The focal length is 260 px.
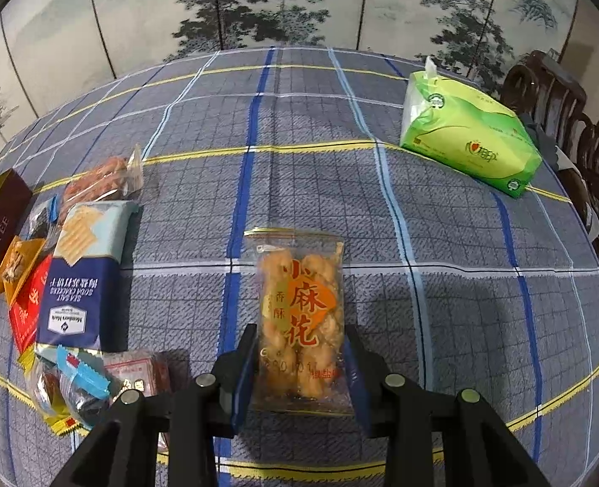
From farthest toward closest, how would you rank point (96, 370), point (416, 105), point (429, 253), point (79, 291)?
point (416, 105), point (429, 253), point (79, 291), point (96, 370)

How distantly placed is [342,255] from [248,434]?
0.10 meters

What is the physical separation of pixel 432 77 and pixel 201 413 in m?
0.27

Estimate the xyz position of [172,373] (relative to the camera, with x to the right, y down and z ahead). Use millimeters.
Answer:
(-66, 66, 110)

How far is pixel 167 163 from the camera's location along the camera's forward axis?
194 millimetres

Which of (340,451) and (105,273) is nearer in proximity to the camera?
(340,451)

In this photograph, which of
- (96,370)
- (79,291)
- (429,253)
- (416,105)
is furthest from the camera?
(416,105)

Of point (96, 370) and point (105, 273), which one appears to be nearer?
point (96, 370)

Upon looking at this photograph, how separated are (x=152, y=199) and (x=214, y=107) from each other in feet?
0.44

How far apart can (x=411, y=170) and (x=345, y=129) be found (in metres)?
0.07

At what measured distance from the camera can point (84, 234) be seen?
5.08 inches

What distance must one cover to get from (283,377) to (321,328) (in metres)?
0.03

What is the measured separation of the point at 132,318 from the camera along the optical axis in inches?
4.91

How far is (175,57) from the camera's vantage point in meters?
0.69

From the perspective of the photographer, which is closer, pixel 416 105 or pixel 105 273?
pixel 105 273

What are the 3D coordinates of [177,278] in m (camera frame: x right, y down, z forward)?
(-0.071, 0.019, 0.139)

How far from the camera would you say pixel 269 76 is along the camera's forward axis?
0.949 ft

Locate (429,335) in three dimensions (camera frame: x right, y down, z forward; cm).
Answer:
(7.2, 5.0, 12.3)

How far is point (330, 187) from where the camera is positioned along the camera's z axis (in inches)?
6.99

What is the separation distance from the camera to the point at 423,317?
128 millimetres

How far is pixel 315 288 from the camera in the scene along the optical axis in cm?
11.4

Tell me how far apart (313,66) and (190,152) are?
9.51 inches

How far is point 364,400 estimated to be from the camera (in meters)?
0.07
